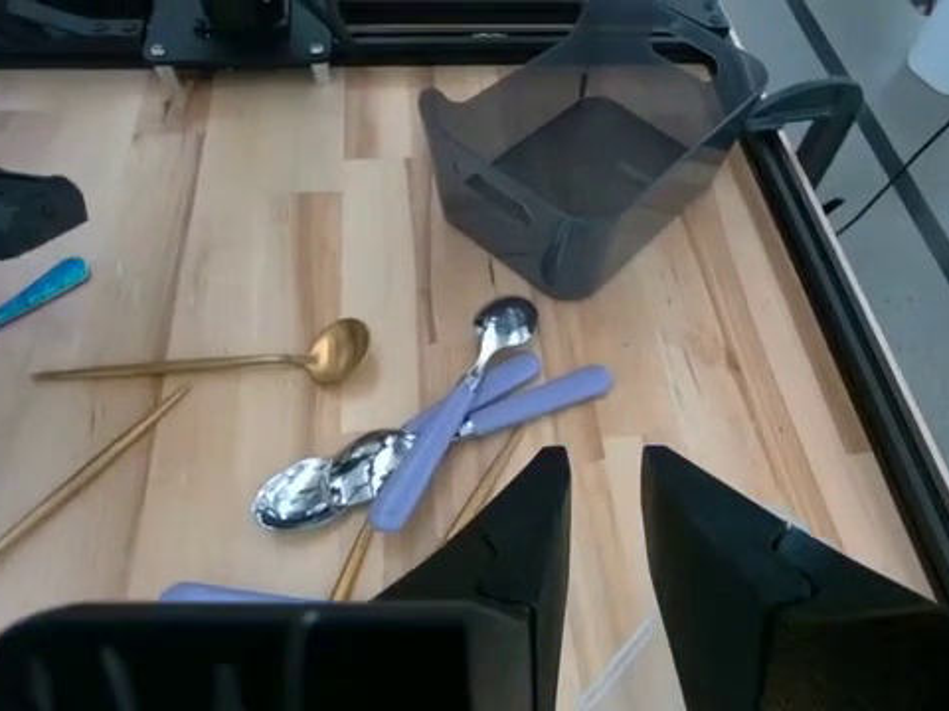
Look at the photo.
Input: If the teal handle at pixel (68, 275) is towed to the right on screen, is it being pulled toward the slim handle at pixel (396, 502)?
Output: yes
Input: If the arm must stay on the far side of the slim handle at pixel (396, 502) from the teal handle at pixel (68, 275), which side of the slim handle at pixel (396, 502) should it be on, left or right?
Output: right
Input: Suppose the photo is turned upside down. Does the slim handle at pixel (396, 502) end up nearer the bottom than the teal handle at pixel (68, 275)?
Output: no
